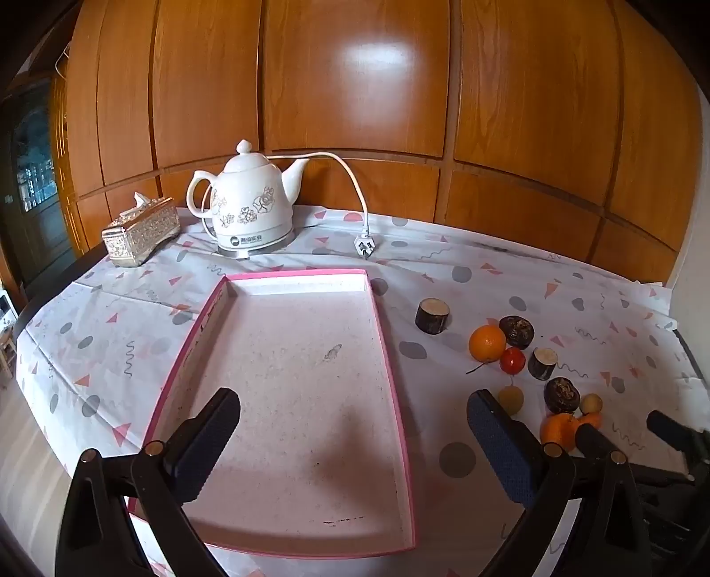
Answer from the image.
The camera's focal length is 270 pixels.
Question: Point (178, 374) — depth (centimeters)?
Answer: 20.4 cm

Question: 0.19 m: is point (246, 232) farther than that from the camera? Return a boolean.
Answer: true

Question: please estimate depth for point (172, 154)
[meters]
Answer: 0.523 m

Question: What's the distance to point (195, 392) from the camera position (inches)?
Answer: 8.4 in

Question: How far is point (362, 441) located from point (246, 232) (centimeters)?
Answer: 36.5 cm

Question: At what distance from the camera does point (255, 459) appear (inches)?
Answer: 6.7 in

